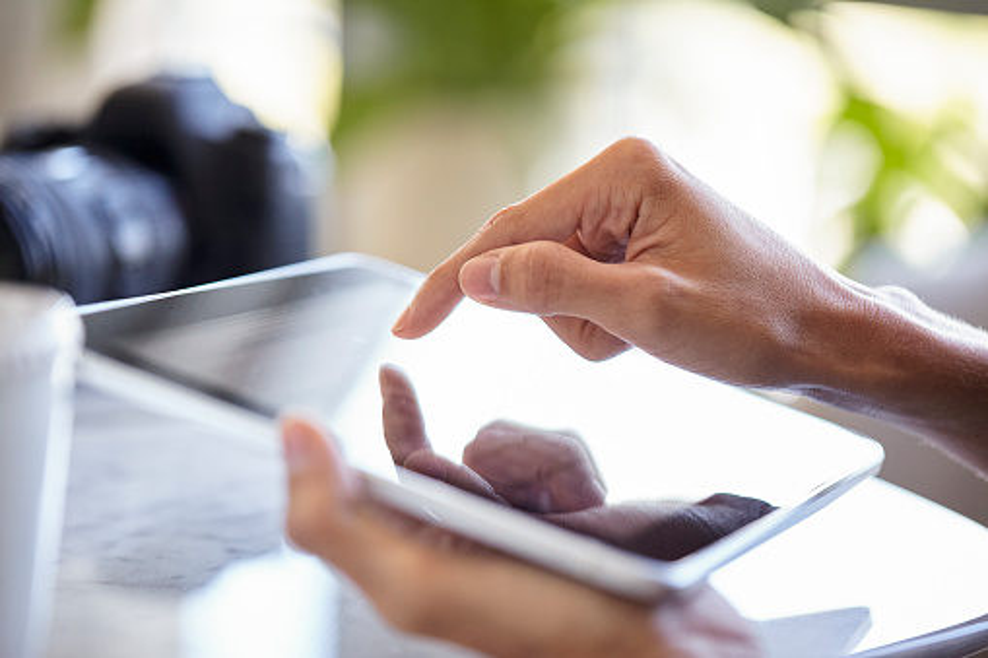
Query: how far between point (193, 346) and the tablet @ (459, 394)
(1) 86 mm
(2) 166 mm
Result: 1
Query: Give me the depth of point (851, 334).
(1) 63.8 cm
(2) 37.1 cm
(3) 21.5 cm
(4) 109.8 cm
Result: 1
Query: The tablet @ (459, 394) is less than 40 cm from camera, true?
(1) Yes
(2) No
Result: 2
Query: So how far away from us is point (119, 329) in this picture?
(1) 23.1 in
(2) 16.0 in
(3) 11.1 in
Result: 1
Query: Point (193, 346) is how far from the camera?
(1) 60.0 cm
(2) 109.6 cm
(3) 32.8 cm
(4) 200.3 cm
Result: 1
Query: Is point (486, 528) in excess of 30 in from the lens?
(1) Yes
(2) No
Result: 2
